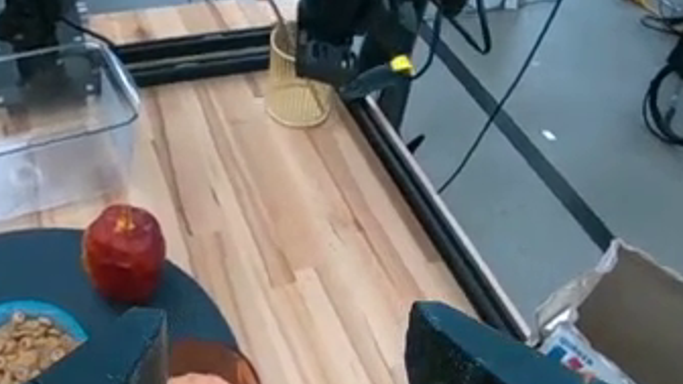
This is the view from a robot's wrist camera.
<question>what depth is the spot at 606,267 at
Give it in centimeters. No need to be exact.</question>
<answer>Around 29 cm.</answer>
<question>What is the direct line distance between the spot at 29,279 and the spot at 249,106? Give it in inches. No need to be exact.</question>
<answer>Around 14 in.</answer>
